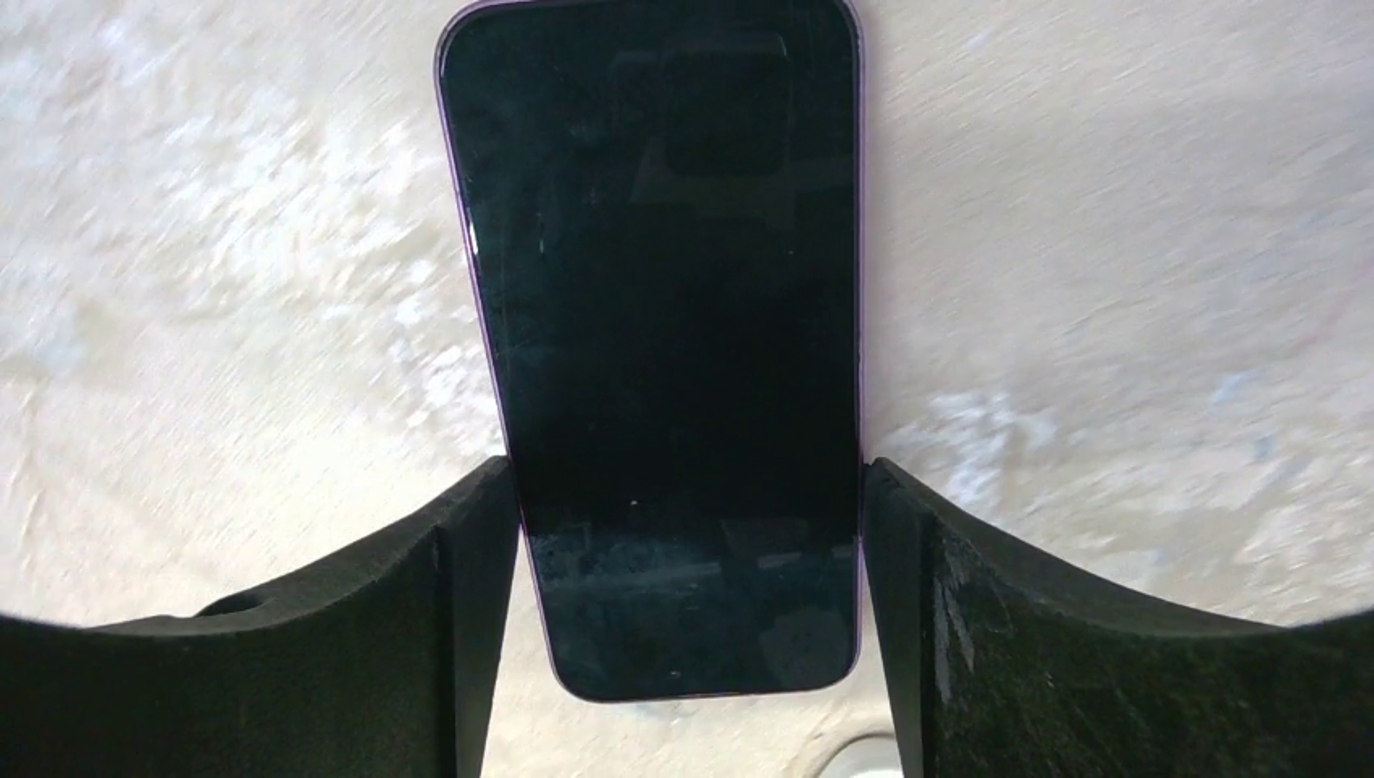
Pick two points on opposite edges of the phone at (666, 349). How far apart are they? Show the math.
Real size: about 7.1 cm
Edge pixels: (489, 351), (858, 348)
Size in pixels = sqrt((858 - 489)^2 + (351 - 348)^2) = 369 px
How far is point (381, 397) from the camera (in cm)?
15.2
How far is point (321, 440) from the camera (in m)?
0.157
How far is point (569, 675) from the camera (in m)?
0.161
